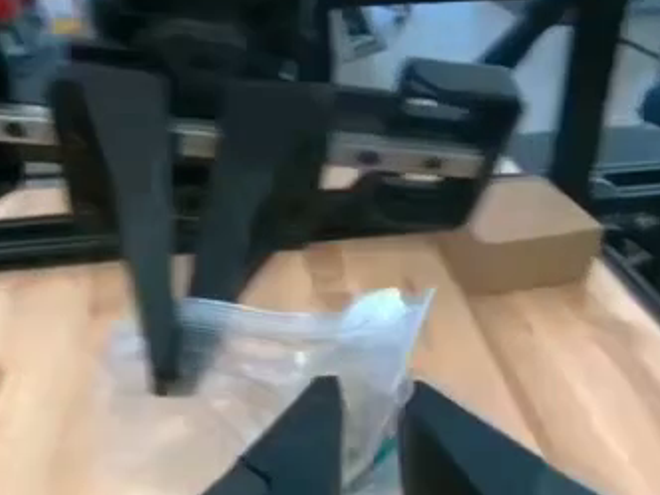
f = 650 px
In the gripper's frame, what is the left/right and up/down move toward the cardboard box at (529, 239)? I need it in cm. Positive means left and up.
(-16.2, -7.5)
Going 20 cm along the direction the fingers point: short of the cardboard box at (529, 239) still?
yes
